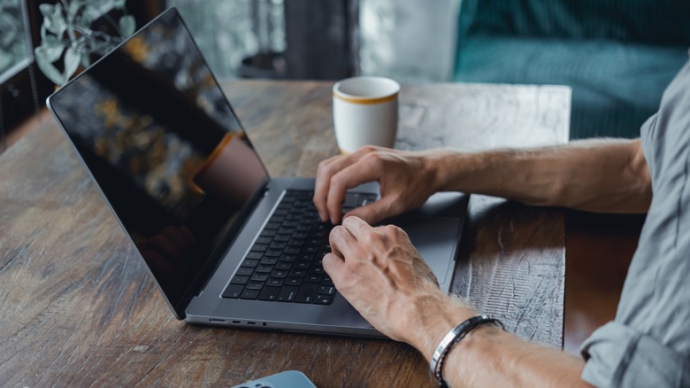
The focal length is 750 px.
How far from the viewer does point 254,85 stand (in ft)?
5.33

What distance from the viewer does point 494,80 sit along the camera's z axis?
2.16m

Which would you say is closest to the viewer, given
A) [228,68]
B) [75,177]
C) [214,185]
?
[214,185]

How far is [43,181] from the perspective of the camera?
1223 millimetres

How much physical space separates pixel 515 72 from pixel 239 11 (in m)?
1.18

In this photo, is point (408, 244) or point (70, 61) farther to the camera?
point (70, 61)

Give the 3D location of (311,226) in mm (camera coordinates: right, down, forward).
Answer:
(-46, 45, 1040)

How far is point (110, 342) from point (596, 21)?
206 cm

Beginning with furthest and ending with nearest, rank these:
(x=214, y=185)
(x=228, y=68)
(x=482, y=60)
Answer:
(x=228, y=68) → (x=482, y=60) → (x=214, y=185)

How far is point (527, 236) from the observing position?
103 cm

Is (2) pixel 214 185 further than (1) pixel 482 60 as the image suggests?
No

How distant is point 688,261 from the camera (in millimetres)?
649

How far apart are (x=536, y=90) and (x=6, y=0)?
140 cm

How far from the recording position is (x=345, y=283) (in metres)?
0.85

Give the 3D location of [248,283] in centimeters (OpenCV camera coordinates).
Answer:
(-12, 11, 90)

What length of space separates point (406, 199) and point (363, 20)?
2.03m

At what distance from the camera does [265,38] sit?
9.09 ft

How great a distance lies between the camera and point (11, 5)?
6.57 feet

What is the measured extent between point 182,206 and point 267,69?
188 centimetres

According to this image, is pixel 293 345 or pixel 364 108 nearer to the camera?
pixel 293 345

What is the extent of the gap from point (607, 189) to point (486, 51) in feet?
4.18

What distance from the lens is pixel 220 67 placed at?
3.01m

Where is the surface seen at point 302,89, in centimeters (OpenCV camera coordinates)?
(-9, -22, 160)
